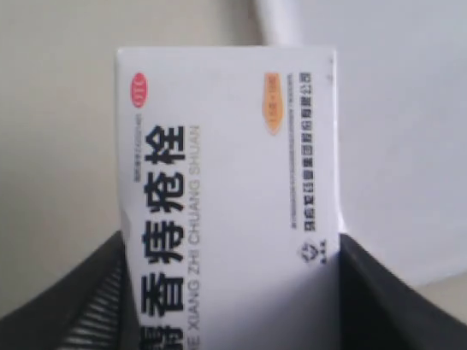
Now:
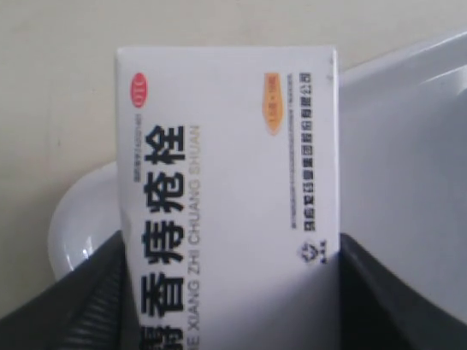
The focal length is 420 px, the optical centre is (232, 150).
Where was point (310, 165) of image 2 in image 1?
moved
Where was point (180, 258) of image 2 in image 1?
moved
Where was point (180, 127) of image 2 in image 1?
moved
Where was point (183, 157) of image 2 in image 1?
moved
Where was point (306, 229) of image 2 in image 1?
moved
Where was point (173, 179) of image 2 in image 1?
moved
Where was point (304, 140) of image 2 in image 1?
moved
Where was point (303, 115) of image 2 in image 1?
moved
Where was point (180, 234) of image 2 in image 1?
moved
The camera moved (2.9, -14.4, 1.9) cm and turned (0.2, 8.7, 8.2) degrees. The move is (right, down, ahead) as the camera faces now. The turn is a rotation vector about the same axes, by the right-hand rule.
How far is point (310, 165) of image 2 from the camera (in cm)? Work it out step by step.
Match in image 1: it moved, so can't triangulate
Depth by eye ≈ 9.6 cm
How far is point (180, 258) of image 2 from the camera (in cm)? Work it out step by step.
Match in image 1: it moved, so can't triangulate
Depth by eye ≈ 9.4 cm
